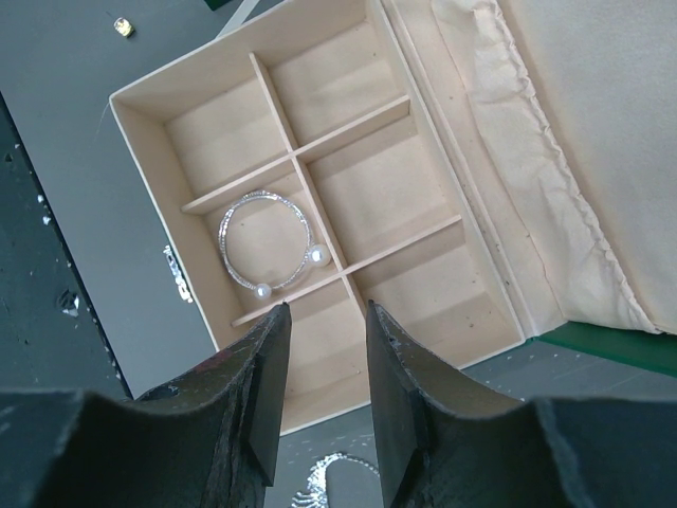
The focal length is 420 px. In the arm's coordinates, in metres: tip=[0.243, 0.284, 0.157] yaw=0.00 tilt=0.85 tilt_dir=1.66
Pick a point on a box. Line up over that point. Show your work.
Box: pixel (302, 106)
Going straight down, the gripper lands at: (348, 286)
Error right in the image: about -0.034 m
Error up in the image: about 0.120 m
Image right, in the arm's axes = (cos(yaw), sin(yaw)) = (cos(0.00), sin(0.00)) = (1.000, 0.000)
Image up, in the arm's axes = (-sin(yaw), cos(yaw)) = (0.000, 1.000)
Move = error right * image right + error up * image up = -0.034 * (1.000, 0.000) + 0.120 * (0.000, 1.000) = (-0.034, 0.120) m
Goal = tip + move = (0.243, 0.284) + (-0.034, 0.120) = (0.209, 0.404) m
Distance to move = sqrt((-0.034)^2 + 0.120^2) = 0.125 m
Lined up before moving (within 0.02 m)? 0.125 >= 0.02, so no
